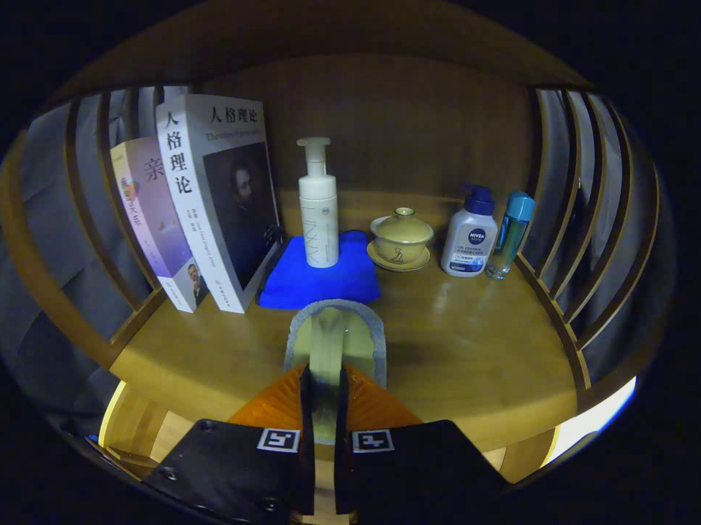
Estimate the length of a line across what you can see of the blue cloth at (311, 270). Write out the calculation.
Actual size ≈ 12.4 cm
Edge pixels: (270, 274), (374, 265)
Size in pixels = √((374 - 270)² + (274 - 265)²) = 104 px
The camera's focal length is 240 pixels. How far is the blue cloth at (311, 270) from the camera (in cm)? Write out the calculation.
Distance from the camera = focal length × actual size / size in pixels = 240 × 12.4 / 104 = 28.6 cm
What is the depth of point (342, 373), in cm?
12.4
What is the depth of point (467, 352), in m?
0.196
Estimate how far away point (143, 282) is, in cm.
24.3
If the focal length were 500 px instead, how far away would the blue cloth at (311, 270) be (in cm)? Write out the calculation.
Distance from the camera = focal length × actual size / size in pixels = 500 × 12.4 / 104 = 59.6 cm
